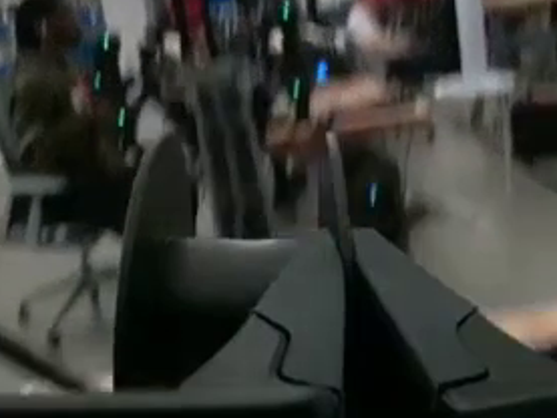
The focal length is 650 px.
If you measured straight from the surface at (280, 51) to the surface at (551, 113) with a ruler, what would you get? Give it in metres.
about 2.227 m

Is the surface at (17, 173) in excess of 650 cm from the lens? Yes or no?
no

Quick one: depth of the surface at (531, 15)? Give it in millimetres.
about 4928 mm

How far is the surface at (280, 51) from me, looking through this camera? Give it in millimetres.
about 2610 mm

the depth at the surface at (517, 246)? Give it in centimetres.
about 303.5 cm

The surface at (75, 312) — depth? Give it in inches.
about 120.3 in

